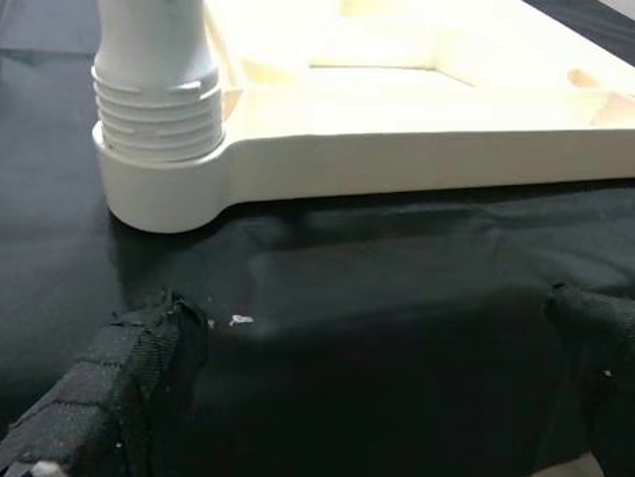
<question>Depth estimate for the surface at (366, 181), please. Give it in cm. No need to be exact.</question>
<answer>I'd say 28 cm.</answer>
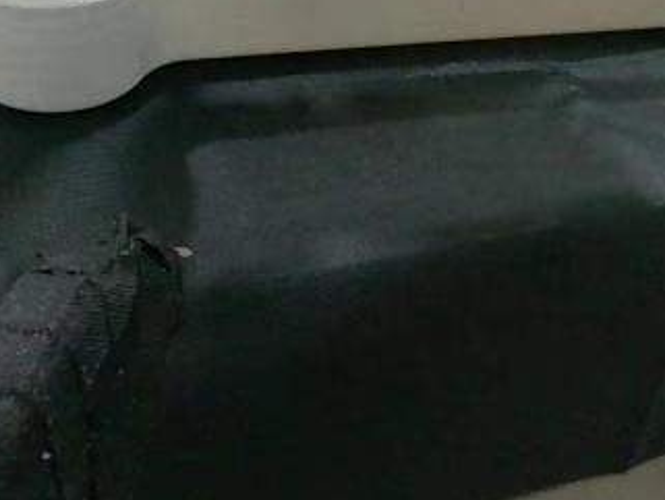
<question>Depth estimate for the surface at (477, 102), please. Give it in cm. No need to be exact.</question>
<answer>I'd say 25 cm.</answer>
